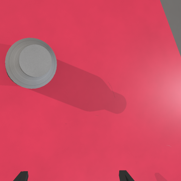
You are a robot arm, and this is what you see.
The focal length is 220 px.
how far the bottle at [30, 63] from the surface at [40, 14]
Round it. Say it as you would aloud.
Five inches.
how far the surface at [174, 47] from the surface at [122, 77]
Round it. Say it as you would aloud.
Five inches.
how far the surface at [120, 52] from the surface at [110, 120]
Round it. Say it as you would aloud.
Four inches.
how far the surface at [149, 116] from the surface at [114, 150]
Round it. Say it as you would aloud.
Three inches.
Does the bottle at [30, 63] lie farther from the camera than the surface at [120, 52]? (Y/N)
N.
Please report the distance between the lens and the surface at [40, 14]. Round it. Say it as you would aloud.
Twelve inches.
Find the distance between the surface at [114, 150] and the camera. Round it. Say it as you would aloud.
Fourteen inches.
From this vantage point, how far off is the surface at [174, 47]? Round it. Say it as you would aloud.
Sixteen inches.
